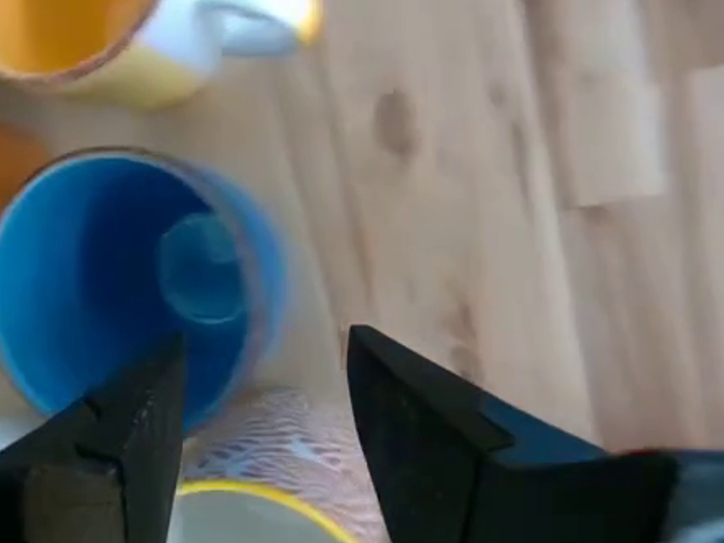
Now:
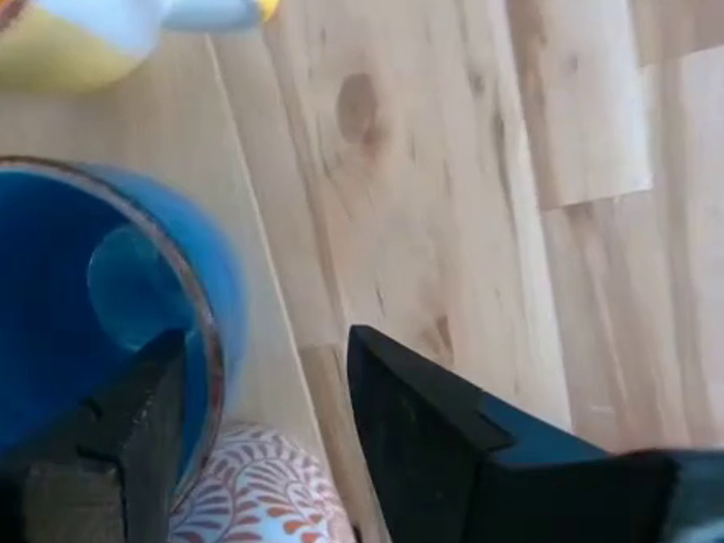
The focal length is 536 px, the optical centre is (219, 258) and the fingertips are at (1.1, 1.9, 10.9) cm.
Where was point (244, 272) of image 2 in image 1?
[288, 256]
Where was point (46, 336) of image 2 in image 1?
[124, 302]
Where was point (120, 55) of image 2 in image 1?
[192, 75]
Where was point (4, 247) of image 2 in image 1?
[98, 225]
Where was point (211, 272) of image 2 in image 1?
[264, 256]
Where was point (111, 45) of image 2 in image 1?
[185, 68]
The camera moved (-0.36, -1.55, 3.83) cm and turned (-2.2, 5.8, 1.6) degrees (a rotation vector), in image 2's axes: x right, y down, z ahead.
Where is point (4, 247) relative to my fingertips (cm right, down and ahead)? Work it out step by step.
In image 1: (98, 225)
Lens distortion: small
Corrected for the turn = (98, 225) rotated by (2.2, -5.8, -1.6) degrees = (38, 207)
Parallax in y = 207 − 247 = -40 px
Pixels from centre = 207 − 258 = -51 px
Depth = (focal length × move down − pixels from centre × move ahead) / parallax = (536 × (-1.55) − (-51) × 3.83) / (-40) = (-830.8 − (-195.33)) / (-40) = -635.47 / (-40) = 15.9 cm
Right of the camera = (x − centre x) × depth / focal length = (4 − 219) × 15.9 / 536 = -6.4 cm
Down from the camera = (y − centre y) × depth / focal length = (247 − 258) × 15.9 / 536 = -0.3 cm
Offset = (right, down, depth) − fingertips = (-6.4, -0.3, 15.9) − (1.1, 1.9, 10.9) = (-7.5, -2.2, 5.0) cm
Between the fingers? no
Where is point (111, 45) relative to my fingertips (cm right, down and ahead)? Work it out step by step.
In image 1: (185, 68)
Lens distortion: small
Corrected for the turn = (185, 68) rotated by (2.2, -5.8, -1.6) degrees = (123, 44)
Parallax in x = 123 − 111 = 12 px
Pixels from centre = 123 − 219 = -96 px
Depth = (focal length × move right − pixels from centre × move ahead) / parallax = (536 × (-0.36) − (-96) × 3.83) / 12 = (-192.96 − (-367.68)) / 12 = 174.72 / 12 = 14.6 cm
Right of the camera = (x − centre x) × depth / focal length = (111 − 219) × 14.6 / 536 = -2.9 cm
Down from the camera = (y − centre y) × depth / focal length = (45 − 258) × 14.6 / 536 = -5.8 cm
Offset = (right, down, depth) − fingertips = (-2.9, -5.8, 14.6) − (1.1, 1.9, 10.9) = (-4.0, -7.7, 3.7) cm
Between the fingers? no
